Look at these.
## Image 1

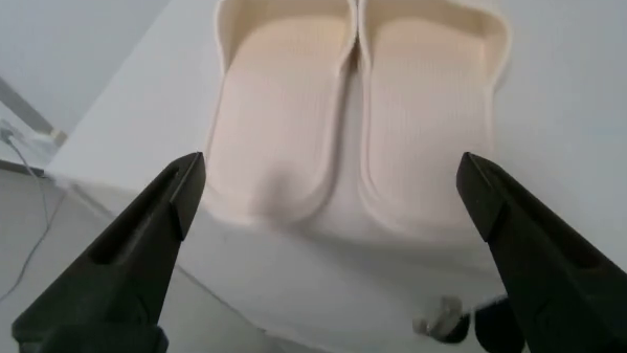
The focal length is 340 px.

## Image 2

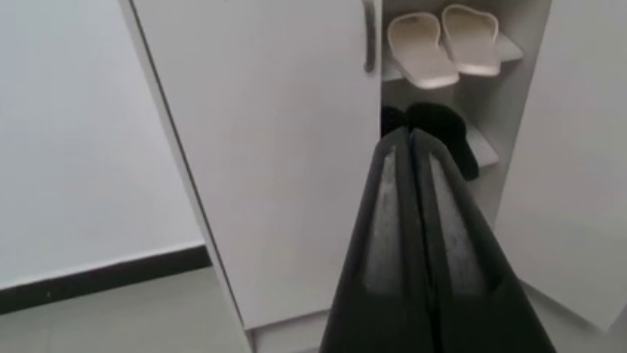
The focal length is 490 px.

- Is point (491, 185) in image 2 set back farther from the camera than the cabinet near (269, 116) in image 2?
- yes
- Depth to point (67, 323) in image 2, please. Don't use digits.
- one hundred twenty centimetres
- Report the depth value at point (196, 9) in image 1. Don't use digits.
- twenty-nine centimetres
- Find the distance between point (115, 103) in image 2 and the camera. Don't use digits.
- ninety-four centimetres
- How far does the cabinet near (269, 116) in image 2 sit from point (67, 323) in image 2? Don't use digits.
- eighty-six centimetres
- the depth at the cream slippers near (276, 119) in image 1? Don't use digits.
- twenty-two centimetres
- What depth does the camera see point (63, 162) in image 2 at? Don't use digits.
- one hundred centimetres
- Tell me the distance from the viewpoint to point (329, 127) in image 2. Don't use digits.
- sixty-eight centimetres
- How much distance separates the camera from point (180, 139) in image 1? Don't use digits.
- twenty-three centimetres
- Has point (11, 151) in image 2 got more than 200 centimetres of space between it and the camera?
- no
